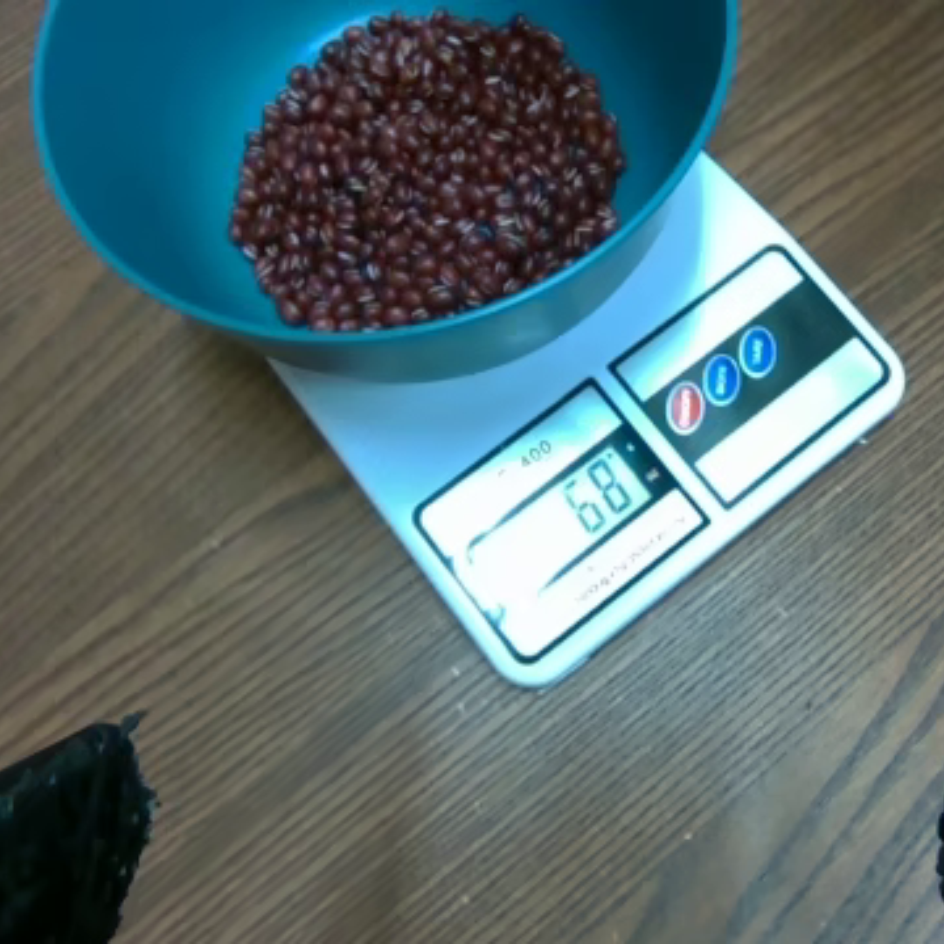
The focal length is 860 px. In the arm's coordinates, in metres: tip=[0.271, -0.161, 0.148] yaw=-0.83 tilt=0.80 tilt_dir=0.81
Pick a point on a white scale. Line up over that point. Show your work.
White scale: pixel (567, 473)
Spot straight below the gripper: (592, 774)
Error right in the image ≈ -0.007 m
Error up in the image ≈ 0.083 m
Image right, in the arm's axes = (cos(yaw), sin(yaw)) = (cos(-0.83), sin(-0.83)) = (0.675, -0.738)
Image up, in the arm's axes = (-sin(yaw), cos(yaw)) = (0.738, 0.675)
Move = error right × image right + error up × image up = -0.007 × (0.675, -0.738) + 0.083 × (0.738, 0.675) = (0.057, 0.061) m
New position = tip + move = (0.271, -0.161) + (0.057, 0.061) = (0.328, -0.100) m
Length of the move = √(0.057² + 0.061²) = 0.083 m
Lined up before moving (within 0.02 m)? 0.083 ≥ 0.02, so no
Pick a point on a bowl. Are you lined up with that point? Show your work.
Bowl: pixel (158, 69)
Spot straight below the gripper: (592, 774)
Error right in the image ≈ -0.118 m
Error up in the image ≈ 0.184 m
Image right, in the arm's axes = (cos(yaw), sin(yaw)) = (cos(-0.83), sin(-0.83)) = (0.675, -0.738)
Image up, in the arm's axes = (-sin(yaw), cos(yaw)) = (0.738, 0.675)
Move = error right × image right + error up × image up = -0.118 × (0.675, -0.738) + 0.184 × (0.738, 0.675) = (0.056, 0.211) m
New position = tip + move = (0.271, -0.161) + (0.056, 0.211) = (0.327, 0.050) m
Length of the move = √(0.056² + 0.211²) = 0.218 m
Lined up (within 0.02 m)? 0.218 ≥ 0.02, so no
